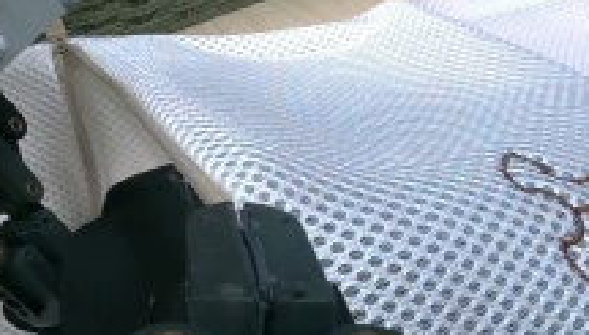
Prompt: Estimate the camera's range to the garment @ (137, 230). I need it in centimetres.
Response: Somewhere near 15.8 centimetres.

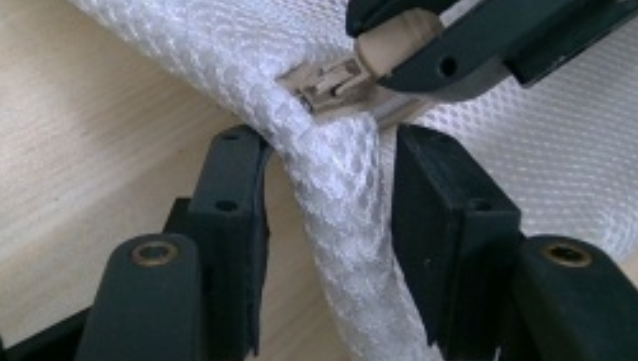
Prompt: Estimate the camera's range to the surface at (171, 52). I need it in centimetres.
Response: Somewhere near 9.9 centimetres.

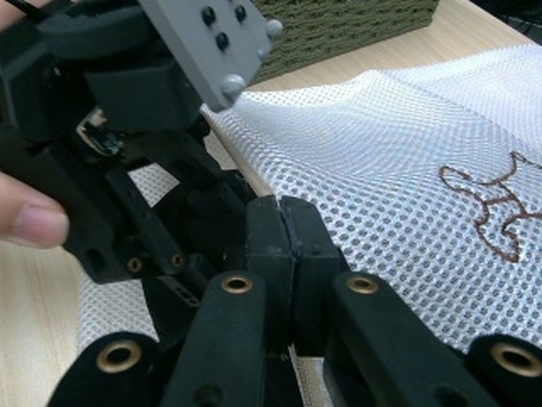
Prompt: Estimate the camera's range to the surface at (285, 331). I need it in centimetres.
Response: Somewhere near 10.1 centimetres.

